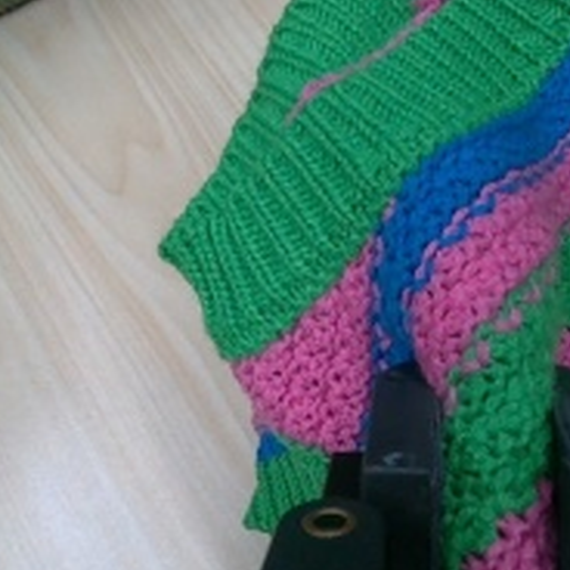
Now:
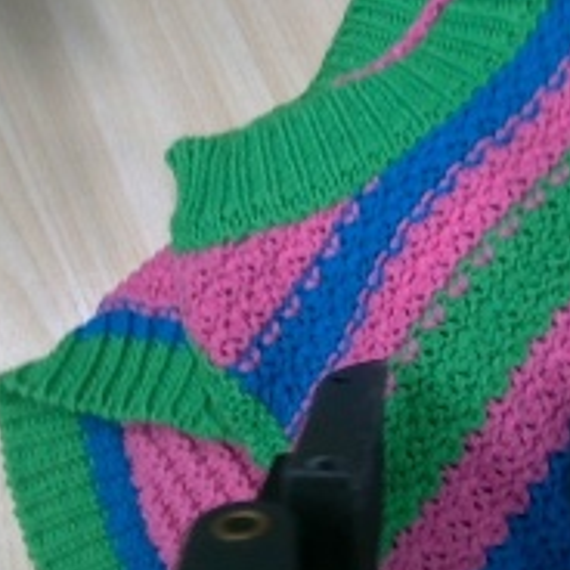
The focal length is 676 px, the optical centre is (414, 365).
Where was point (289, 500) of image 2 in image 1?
on the gripper
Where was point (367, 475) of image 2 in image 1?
on the gripper
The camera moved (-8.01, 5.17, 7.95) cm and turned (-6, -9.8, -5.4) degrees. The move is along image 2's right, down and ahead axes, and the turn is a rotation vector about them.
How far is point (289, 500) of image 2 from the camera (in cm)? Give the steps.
Same point in image 1: it moves with the camera, so can't triangulate
Estimated depth ≈ 7.0 cm
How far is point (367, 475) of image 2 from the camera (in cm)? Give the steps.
Same point in image 1: it moves with the camera, so can't triangulate
Estimated depth ≈ 7.3 cm
